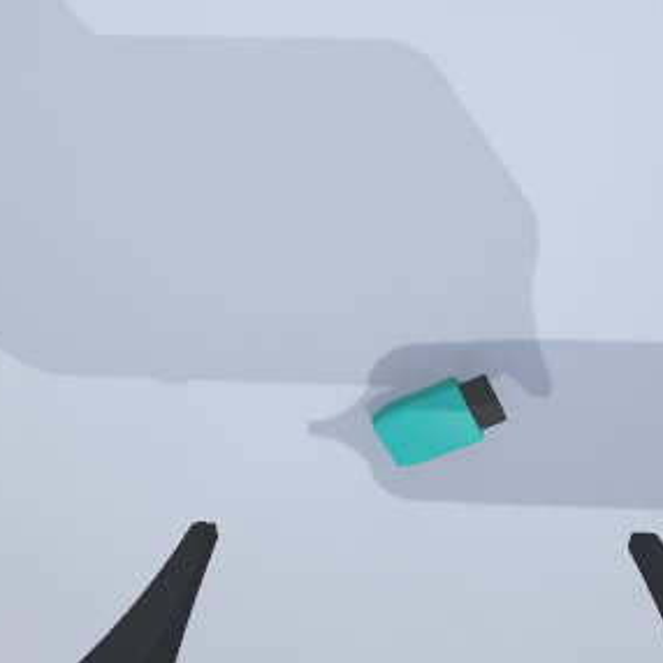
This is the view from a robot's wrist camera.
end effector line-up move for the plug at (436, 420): 1cm to the right, then 1cm up.
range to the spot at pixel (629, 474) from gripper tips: 9cm.
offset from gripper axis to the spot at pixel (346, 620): 3cm to the left, then 10cm down.
